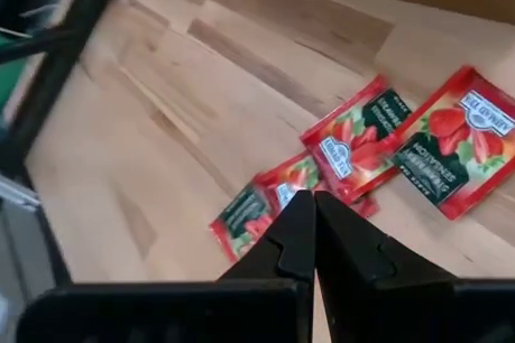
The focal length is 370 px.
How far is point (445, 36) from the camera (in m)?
0.242
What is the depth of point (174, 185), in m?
0.361
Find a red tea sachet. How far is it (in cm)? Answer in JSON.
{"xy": [462, 142], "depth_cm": 21.5}
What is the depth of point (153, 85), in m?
0.425
